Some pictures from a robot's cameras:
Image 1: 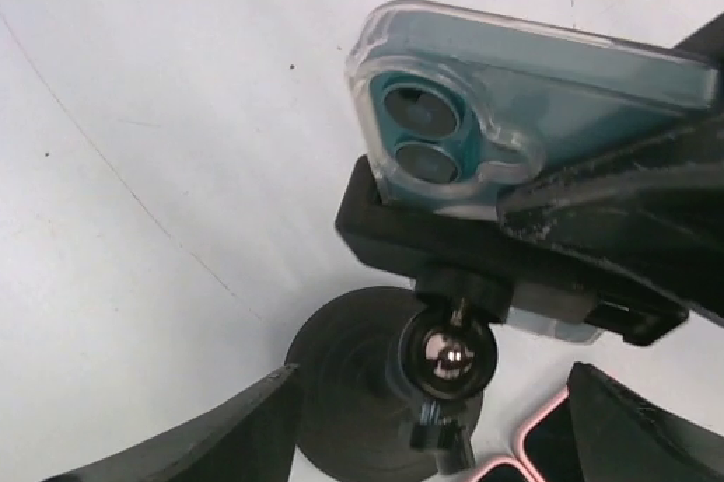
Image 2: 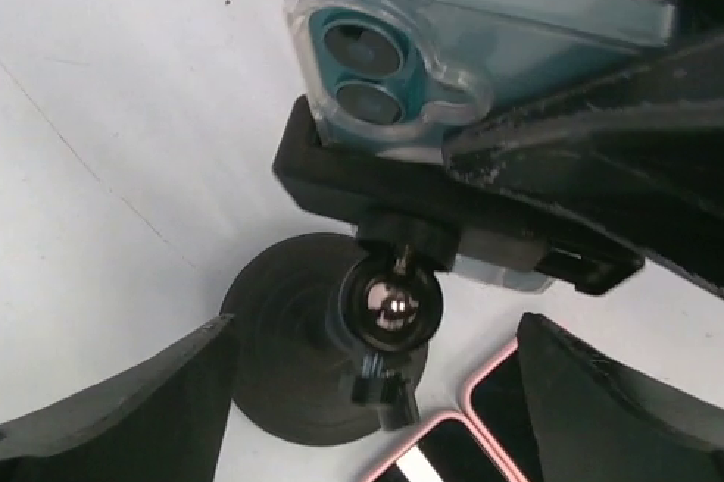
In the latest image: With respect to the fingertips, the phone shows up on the right side of the frame.
